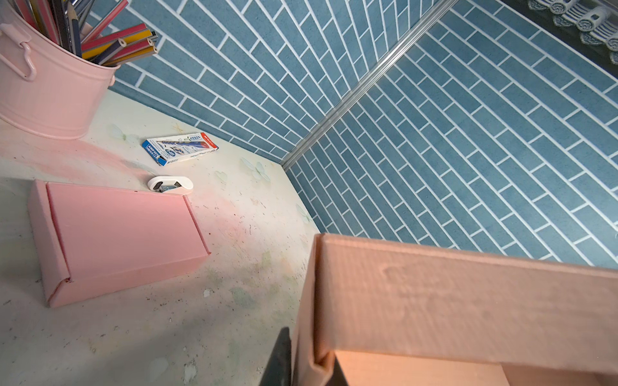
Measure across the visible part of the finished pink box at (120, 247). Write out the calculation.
Actual size ≈ 11.1 cm
Opposite edges: (105, 187), (130, 287)
Size in the image = √((130 − 105)² + (287 − 187)²) = 103 px
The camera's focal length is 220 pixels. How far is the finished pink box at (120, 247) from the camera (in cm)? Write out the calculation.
Depth = focal length × actual size ÷ size in the image = 220 × 11.1 ÷ 103 = 23.7 cm
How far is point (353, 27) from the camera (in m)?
0.632
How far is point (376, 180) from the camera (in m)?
0.808
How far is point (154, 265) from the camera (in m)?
0.246
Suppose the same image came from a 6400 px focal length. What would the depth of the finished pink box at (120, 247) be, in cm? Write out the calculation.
Depth = focal length × actual size ÷ size in the image = 6400 × 11.1 ÷ 103 = 689.7 cm
